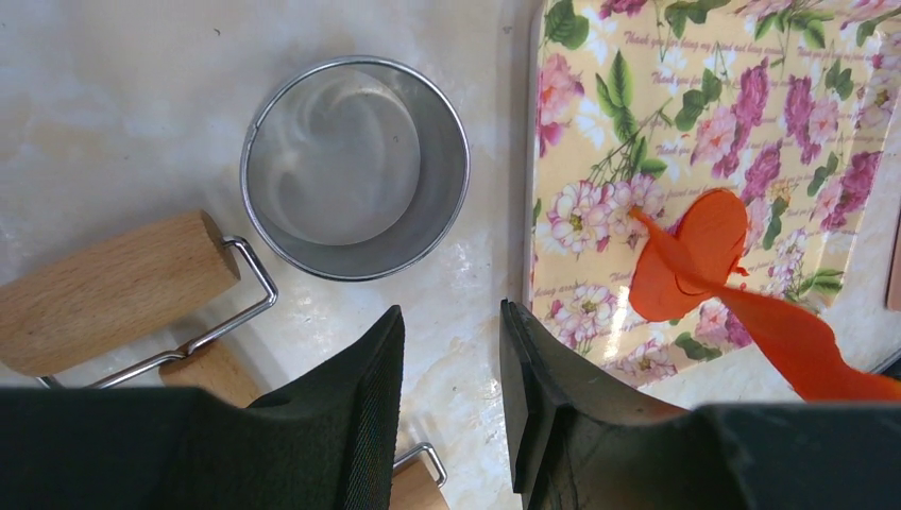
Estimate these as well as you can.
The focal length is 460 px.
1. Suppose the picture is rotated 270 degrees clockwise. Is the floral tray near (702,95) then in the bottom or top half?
top
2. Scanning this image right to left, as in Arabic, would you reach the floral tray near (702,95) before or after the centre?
before
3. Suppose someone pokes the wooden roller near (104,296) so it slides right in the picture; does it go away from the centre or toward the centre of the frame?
toward the centre
